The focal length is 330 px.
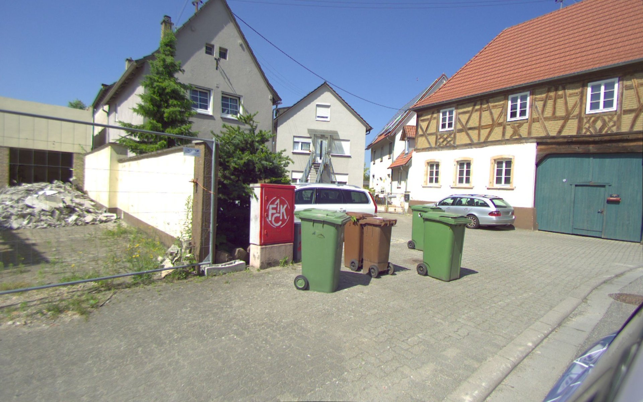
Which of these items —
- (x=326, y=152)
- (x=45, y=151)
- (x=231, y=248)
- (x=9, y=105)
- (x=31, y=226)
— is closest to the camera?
(x=231, y=248)

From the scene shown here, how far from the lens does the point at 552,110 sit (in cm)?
1441

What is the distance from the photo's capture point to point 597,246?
34.0 ft

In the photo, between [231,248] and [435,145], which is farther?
[435,145]

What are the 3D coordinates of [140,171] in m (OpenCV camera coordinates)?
(-4.59, -0.65, 8.65)

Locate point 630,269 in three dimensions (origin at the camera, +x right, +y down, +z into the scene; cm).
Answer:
(687, 153, 730)

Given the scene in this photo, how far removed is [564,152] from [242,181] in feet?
47.7

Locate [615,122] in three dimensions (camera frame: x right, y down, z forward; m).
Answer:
(11.36, -2.73, 12.67)

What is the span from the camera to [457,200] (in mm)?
15870

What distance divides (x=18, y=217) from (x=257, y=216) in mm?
7232

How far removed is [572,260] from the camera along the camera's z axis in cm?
789

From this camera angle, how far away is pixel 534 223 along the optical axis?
48.5ft

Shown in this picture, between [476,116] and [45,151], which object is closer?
[476,116]

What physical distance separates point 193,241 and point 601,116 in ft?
51.4

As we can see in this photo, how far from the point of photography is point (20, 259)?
5277 millimetres

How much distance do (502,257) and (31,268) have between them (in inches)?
351

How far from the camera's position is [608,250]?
9586 mm

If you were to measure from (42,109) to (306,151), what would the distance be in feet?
53.9

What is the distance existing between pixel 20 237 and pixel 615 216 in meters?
18.8

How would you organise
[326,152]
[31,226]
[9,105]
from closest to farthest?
[31,226]
[9,105]
[326,152]

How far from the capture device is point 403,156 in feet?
98.8

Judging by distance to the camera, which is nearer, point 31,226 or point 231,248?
point 231,248

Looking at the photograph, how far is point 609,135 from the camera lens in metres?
12.8
